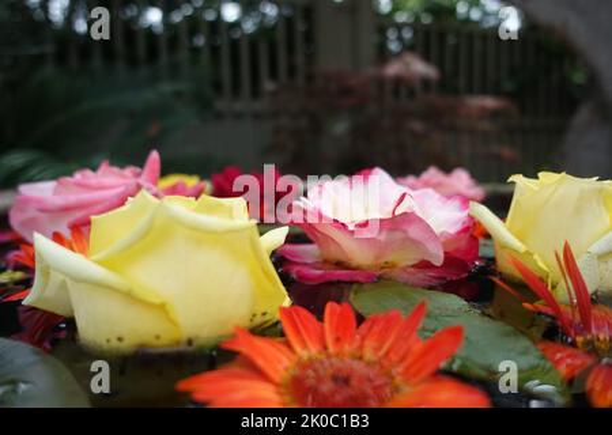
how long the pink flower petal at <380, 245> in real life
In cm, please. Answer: 5.5 centimeters
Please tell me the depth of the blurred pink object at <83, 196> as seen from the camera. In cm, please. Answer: 52.9 centimeters
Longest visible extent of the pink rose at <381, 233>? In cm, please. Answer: 8.2 centimeters
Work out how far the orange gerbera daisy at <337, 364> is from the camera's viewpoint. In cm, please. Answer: 36.2 centimeters
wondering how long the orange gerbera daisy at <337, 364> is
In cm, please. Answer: 10.2 centimeters
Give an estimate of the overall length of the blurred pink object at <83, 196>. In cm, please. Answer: 10.1 centimeters
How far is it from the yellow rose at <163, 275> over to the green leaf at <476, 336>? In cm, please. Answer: 11.7 centimeters
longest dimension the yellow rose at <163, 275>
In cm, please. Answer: 8.4 centimeters
